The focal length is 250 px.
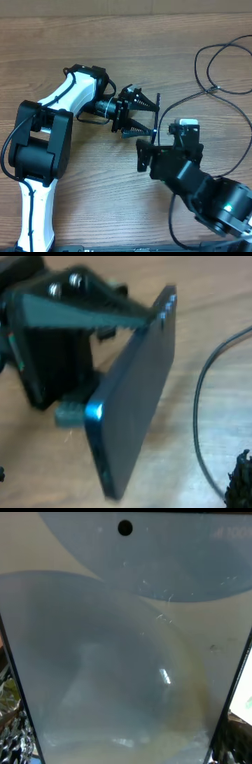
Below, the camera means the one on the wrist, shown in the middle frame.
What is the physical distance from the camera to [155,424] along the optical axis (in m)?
0.306

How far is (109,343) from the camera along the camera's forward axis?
379 millimetres

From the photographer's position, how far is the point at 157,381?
0.181 meters

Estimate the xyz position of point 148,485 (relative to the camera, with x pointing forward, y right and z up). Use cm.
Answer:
(27.9, 2.5, -11.7)

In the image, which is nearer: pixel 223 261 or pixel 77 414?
pixel 77 414

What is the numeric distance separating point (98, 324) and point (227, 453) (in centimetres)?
20.9

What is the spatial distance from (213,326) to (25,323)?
263mm

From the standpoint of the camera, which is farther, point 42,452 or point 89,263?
point 89,263

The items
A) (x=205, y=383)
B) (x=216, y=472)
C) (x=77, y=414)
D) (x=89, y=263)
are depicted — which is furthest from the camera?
(x=89, y=263)

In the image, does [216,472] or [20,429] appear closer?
[216,472]

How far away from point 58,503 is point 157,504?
123 millimetres

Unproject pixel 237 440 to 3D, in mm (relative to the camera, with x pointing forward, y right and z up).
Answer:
(272, 121, -63)

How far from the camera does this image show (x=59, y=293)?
150 mm

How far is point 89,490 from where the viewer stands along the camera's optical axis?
11.63 inches

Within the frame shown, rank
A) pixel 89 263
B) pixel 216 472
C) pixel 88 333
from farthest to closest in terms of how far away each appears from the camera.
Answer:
pixel 89 263
pixel 216 472
pixel 88 333

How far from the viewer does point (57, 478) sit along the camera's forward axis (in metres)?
0.314

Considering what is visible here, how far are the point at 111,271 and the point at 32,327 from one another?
13.40 inches

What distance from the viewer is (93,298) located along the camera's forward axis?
6.64 inches

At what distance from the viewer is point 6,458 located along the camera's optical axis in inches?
13.71

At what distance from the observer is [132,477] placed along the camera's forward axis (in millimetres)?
287

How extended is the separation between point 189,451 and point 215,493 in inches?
1.89

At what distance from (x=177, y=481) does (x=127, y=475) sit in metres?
0.153

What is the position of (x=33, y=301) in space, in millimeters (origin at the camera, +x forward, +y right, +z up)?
(140, -54, 47)
